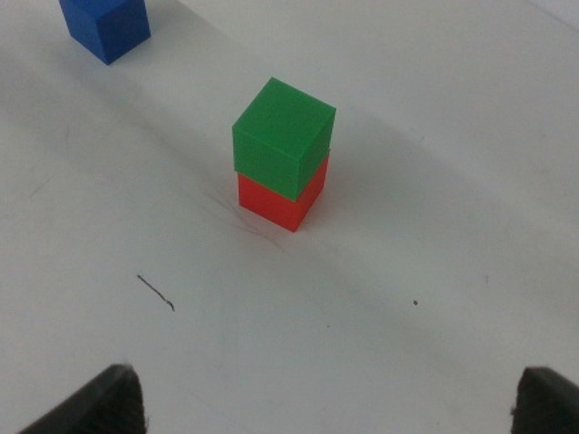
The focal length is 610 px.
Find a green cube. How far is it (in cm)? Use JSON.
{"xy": [281, 129], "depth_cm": 39.5}
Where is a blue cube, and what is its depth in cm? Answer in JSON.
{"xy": [106, 22], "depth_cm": 50.5}
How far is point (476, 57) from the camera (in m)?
0.577
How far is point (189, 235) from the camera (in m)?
0.462
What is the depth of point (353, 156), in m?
0.510
